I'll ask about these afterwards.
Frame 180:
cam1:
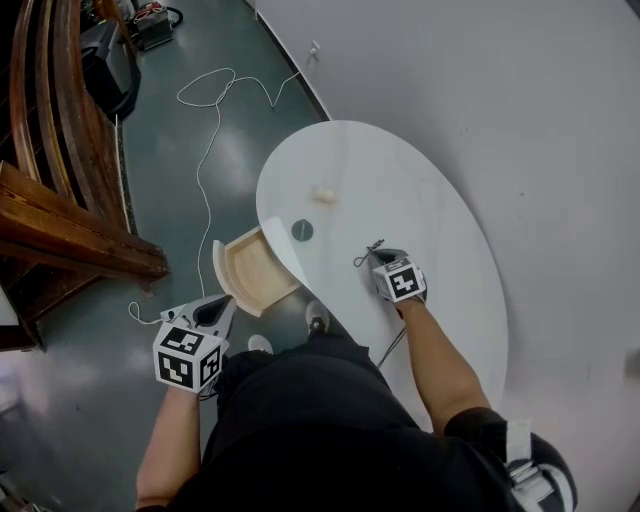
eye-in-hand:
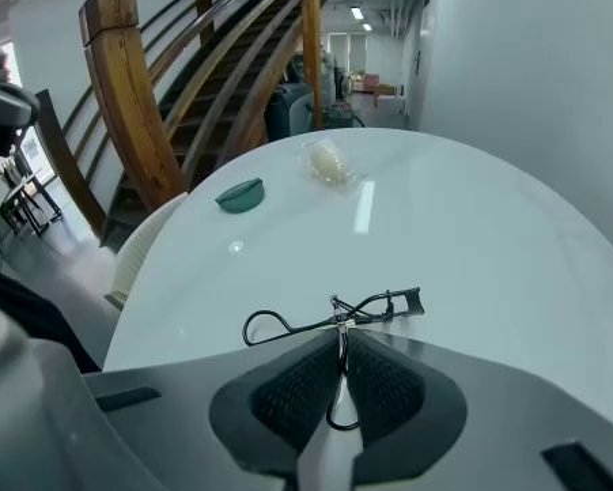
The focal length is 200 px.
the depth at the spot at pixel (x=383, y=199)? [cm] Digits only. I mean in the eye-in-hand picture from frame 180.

20.9

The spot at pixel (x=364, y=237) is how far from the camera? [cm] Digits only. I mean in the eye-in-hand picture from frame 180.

17.5

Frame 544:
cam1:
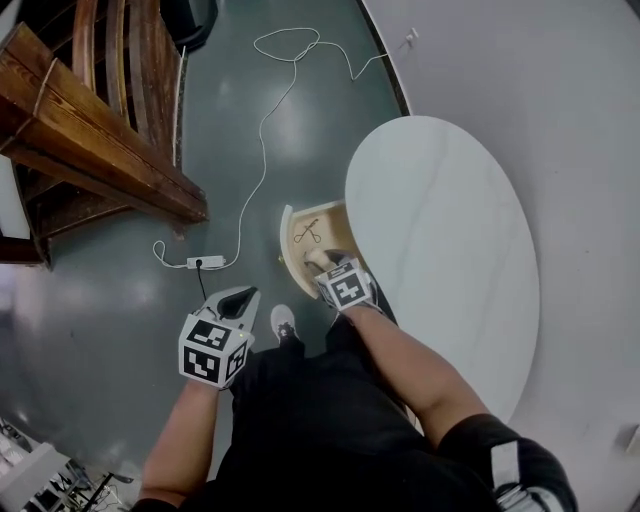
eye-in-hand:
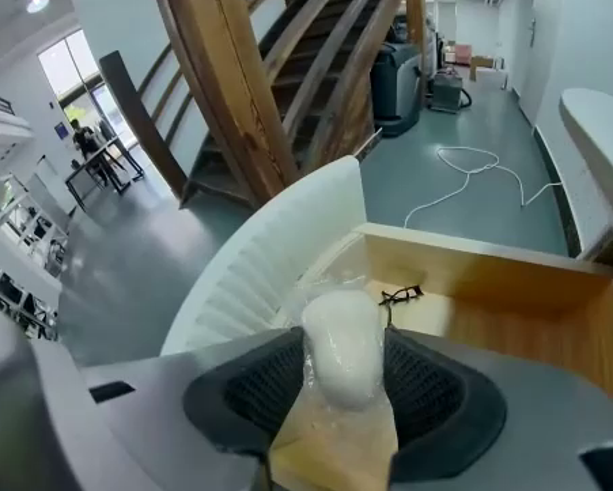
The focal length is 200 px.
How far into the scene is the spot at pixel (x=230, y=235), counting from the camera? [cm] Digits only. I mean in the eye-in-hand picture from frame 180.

20.2

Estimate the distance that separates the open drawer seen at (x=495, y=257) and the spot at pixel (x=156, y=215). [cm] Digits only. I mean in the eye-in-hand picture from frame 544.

233.4

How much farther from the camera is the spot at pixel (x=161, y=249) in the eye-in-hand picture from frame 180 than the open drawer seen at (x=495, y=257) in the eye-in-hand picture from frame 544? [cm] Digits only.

6.0

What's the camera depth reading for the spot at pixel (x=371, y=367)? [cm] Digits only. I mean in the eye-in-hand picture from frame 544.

8.9

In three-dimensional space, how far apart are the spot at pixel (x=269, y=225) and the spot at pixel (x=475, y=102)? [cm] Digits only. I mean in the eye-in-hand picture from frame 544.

312.1

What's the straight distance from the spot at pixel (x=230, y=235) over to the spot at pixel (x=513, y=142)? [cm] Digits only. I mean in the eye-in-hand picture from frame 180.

77.0

